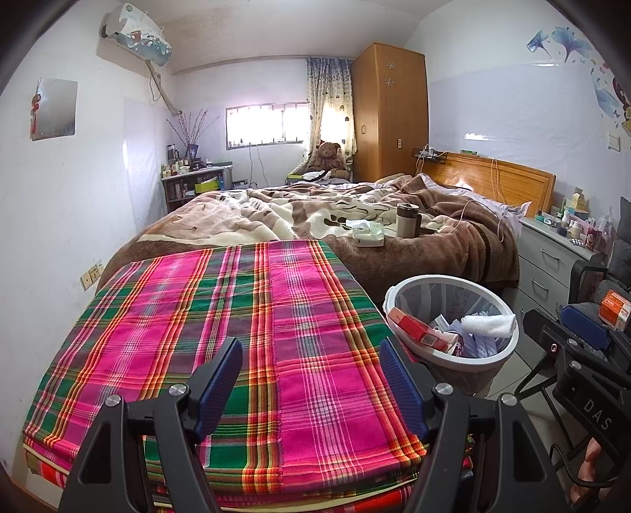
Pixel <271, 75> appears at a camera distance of 202.4 centimeters.
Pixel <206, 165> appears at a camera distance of 231.0 centimeters.
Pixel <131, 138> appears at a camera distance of 133.5 centimeters.
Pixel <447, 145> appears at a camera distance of 166.0 centimeters.
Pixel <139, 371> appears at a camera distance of 24.3 centimeters.
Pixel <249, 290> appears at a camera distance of 42.0 centimeters.
